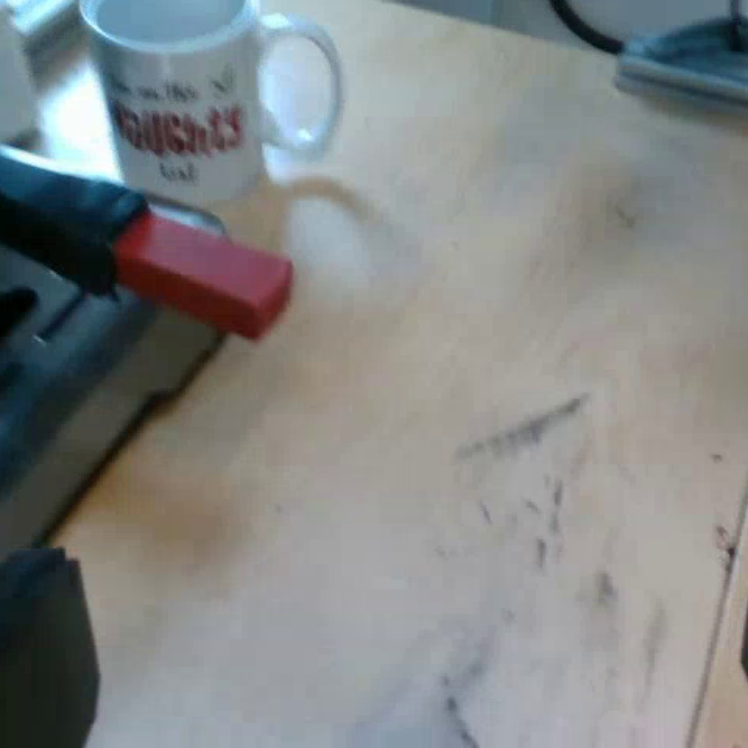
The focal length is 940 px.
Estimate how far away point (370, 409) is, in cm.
42.0
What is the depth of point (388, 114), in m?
0.56
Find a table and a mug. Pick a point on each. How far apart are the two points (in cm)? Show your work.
Table: at (538, 312), depth ≈ 46.3 cm
Mug: at (186, 111), depth ≈ 45.7 cm
Difference in the image plane ≈ 19.6 cm
Depth difference = 46.3 - 45.7 = 0.6 cm
Straight-line distance = √(difference in the image plane² + depth difference²) = √(19.6² + 0.6²) = 19.6 cm
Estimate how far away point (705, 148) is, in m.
0.55
